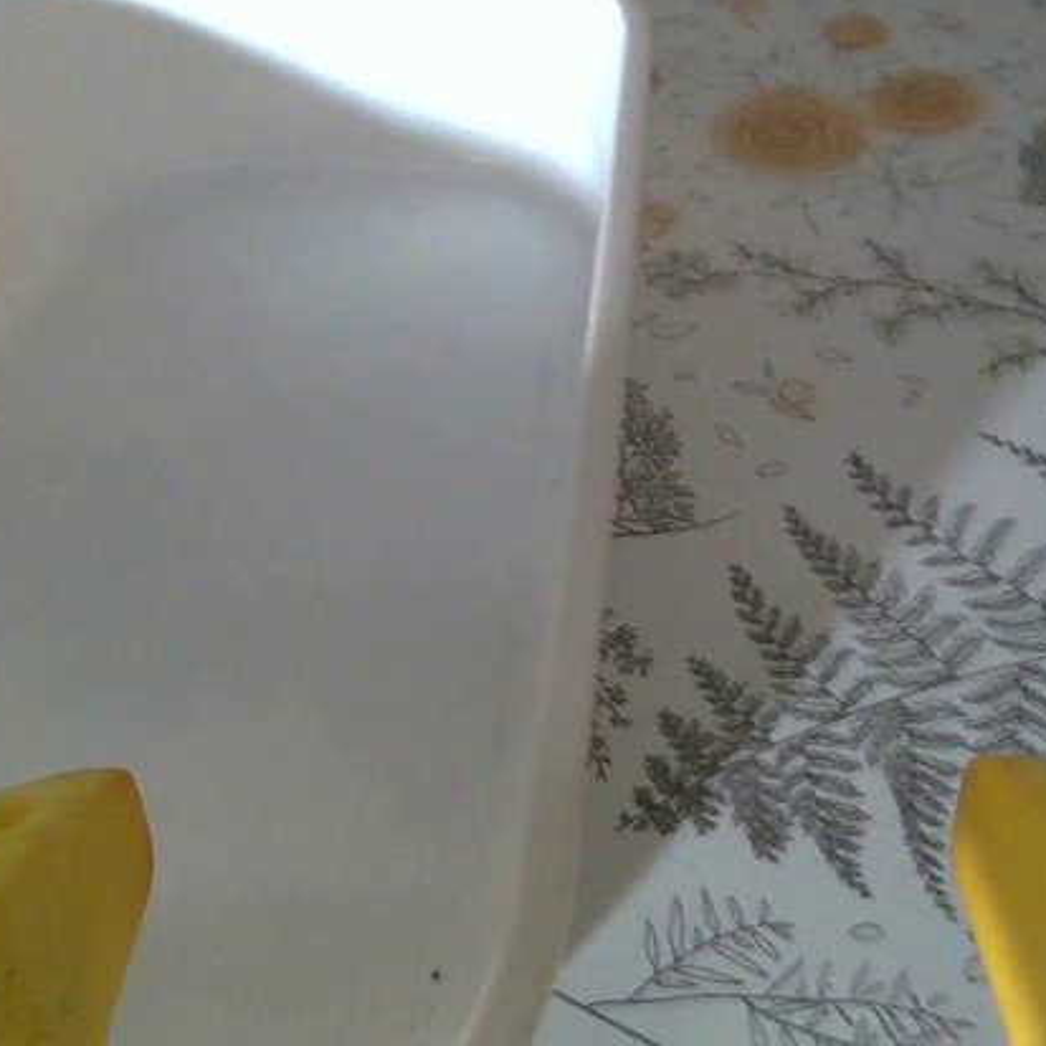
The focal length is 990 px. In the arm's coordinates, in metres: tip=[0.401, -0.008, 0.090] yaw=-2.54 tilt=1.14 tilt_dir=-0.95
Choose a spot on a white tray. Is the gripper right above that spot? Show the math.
White tray: pixel (173, 279)
Going straight down, the gripper lands at: (576, 981)
Gap right in the picture ~ -0.093 m
Gap up in the picture ~ 0.155 m
Picture right, in the arm's axes = (cos(yaw), sin(yaw)) = (cos(-2.54), sin(-2.54)) = (-0.824, -0.566)
Picture up, in the arm's axes = (-sin(yaw), cos(yaw)) = (0.566, -0.824)
Move = gap right * picture right + gap up * picture up = -0.093 * (-0.824, -0.566) + 0.155 * (0.566, -0.824) = (0.164, -0.075) m
New position = tip + move = (0.401, -0.008) + (0.164, -0.075) = (0.565, -0.083) m
Distance to move = sqrt(0.164**2 + (-0.075)**2) = 0.180 m
Lined up (within 0.02 m)? 0.180 >= 0.02, so no
